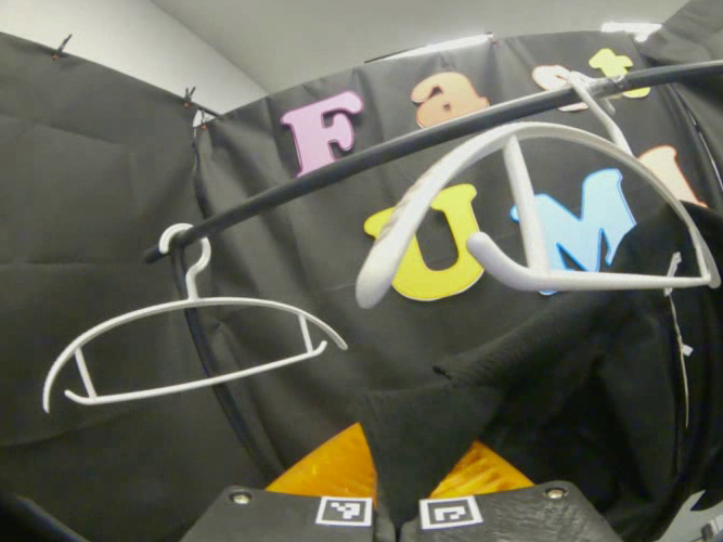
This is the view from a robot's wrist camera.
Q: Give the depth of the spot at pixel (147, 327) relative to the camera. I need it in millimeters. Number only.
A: 781
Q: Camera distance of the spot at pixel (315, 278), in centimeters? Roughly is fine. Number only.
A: 106
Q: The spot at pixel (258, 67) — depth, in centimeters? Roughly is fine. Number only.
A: 225
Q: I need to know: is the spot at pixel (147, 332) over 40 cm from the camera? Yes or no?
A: yes
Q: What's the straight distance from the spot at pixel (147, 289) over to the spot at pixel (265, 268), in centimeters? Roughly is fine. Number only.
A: 39
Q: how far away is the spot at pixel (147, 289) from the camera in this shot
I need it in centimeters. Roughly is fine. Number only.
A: 81
